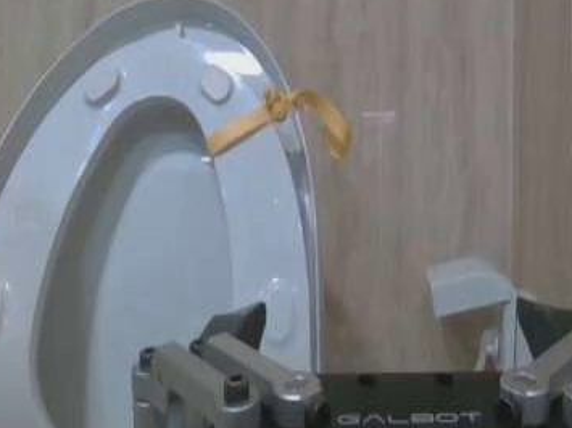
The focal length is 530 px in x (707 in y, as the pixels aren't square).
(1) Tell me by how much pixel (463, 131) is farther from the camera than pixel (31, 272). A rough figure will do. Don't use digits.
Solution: two hundred five millimetres
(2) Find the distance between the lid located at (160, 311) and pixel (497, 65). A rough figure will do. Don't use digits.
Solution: five hundred sixty-seven millimetres
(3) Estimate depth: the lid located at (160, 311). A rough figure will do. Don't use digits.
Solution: six hundred twenty-two millimetres
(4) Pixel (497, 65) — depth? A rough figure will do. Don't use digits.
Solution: seven hundred eighty-eight millimetres
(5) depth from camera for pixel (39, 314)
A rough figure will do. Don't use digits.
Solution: five hundred eighty-three millimetres
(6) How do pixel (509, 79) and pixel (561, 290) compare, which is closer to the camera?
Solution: pixel (561, 290)
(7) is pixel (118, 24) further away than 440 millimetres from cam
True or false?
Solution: true
